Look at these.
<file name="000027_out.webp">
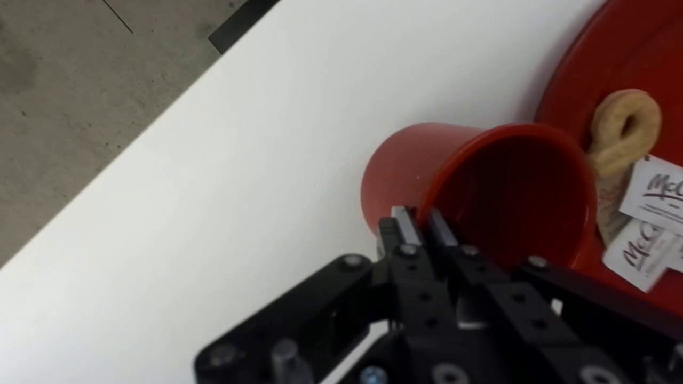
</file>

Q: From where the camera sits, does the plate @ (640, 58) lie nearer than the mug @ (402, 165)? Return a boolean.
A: False
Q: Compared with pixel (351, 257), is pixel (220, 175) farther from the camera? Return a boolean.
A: True
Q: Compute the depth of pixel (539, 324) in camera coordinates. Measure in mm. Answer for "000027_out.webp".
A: Approximately 89 millimetres
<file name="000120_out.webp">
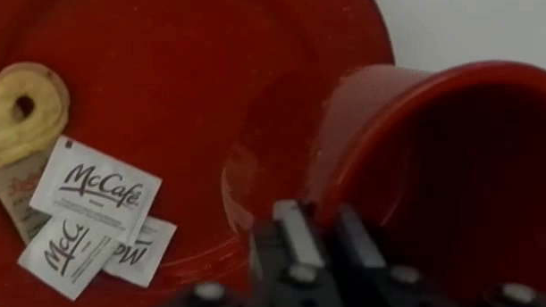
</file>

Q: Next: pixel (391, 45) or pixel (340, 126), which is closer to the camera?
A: Pixel (340, 126)
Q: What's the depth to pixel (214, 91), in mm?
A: Approximately 339 millimetres
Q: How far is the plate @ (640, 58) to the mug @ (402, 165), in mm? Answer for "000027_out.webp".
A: Approximately 166 millimetres
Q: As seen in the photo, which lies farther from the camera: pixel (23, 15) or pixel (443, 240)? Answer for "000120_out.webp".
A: Pixel (23, 15)
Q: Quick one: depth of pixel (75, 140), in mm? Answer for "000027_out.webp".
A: Approximately 1209 millimetres
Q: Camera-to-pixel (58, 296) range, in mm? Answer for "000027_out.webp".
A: Approximately 295 millimetres
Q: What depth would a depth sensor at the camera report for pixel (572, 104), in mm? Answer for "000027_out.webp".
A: Approximately 234 millimetres
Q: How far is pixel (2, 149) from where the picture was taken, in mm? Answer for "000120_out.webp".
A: Approximately 313 millimetres
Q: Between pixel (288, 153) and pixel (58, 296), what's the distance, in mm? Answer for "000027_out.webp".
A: Approximately 209 millimetres
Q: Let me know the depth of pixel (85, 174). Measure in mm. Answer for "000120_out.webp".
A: Approximately 338 millimetres
